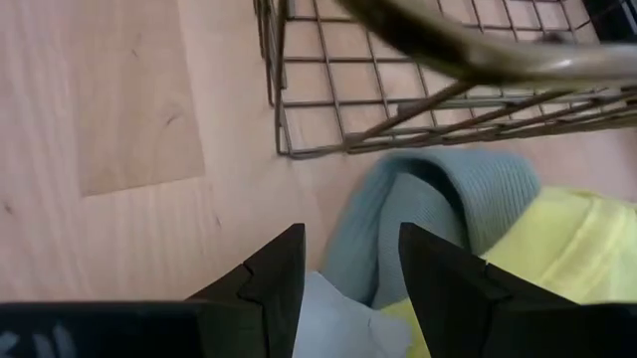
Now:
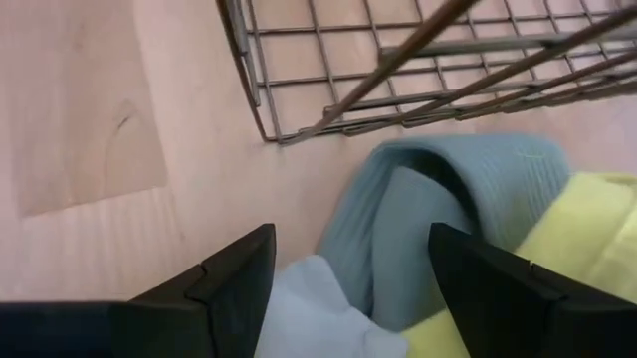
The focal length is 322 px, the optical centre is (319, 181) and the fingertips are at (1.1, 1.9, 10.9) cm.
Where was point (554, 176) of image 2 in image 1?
[527, 187]
